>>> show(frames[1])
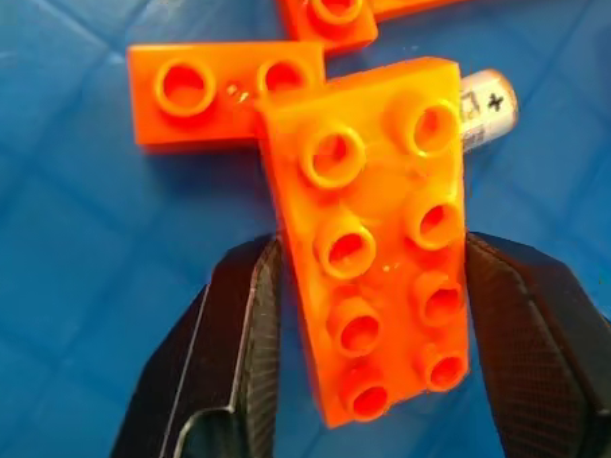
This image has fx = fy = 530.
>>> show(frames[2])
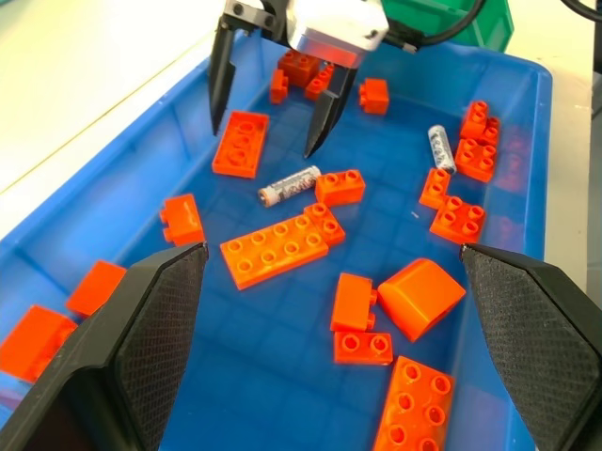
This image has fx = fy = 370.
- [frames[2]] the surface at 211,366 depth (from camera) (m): 0.191
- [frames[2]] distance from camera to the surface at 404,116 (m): 0.316
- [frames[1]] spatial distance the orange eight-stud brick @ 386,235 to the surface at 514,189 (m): 0.044
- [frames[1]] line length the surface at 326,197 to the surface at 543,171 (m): 0.062
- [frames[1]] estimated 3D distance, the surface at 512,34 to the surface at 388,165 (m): 0.055
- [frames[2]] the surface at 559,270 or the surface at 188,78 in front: surface at 559,270
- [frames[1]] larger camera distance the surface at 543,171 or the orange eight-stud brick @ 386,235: surface at 543,171
